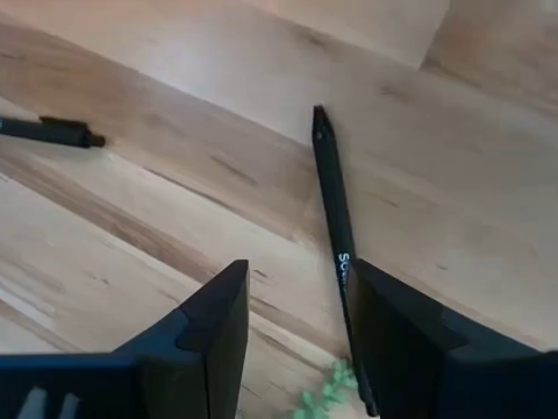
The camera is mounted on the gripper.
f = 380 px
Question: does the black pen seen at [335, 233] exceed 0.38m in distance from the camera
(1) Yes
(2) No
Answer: 2

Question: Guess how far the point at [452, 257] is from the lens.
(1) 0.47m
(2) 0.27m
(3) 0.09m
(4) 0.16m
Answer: 4

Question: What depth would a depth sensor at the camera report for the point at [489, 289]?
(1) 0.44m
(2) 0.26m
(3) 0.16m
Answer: 3

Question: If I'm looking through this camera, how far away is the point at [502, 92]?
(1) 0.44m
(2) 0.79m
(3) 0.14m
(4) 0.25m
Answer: 3

